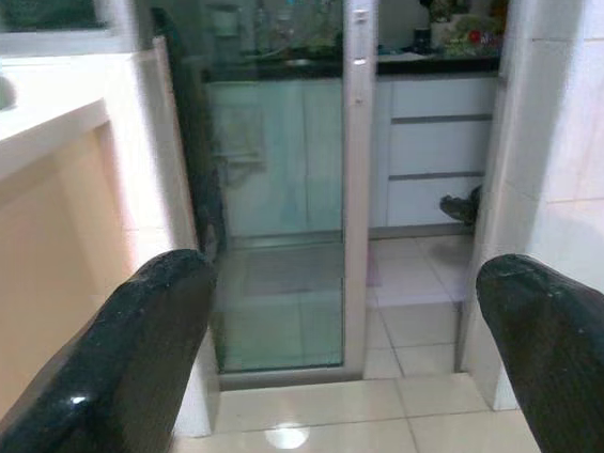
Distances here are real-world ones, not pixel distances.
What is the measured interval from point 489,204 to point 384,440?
0.58 meters

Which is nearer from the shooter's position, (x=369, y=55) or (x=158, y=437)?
(x=158, y=437)

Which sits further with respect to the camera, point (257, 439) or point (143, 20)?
point (257, 439)

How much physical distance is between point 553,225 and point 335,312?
0.53m

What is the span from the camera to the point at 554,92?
0.74 m

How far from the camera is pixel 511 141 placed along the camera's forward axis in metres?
0.88

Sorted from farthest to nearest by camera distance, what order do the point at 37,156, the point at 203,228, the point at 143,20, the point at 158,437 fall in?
the point at 203,228, the point at 143,20, the point at 37,156, the point at 158,437

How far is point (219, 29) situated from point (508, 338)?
0.85m

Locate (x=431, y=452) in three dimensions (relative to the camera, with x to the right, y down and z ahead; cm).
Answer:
(28.4, 49.6, 94.4)

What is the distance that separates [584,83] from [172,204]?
728mm

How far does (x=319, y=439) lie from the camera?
996mm

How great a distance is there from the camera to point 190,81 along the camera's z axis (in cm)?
84.7

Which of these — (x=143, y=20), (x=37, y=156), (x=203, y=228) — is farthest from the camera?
(x=203, y=228)

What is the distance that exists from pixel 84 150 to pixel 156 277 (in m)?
0.62

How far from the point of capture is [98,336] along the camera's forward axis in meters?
0.07

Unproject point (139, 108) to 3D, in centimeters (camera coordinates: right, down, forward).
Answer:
(-25.1, -18.3, 68.2)

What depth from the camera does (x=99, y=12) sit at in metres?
0.66

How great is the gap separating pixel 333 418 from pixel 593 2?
3.192 feet

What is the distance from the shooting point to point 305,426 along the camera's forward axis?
3.389 feet

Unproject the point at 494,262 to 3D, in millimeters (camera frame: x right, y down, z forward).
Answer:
(44, 8, 98)

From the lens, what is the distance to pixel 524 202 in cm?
85.2

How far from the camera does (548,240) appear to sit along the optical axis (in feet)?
2.73

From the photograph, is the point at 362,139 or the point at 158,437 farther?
the point at 362,139
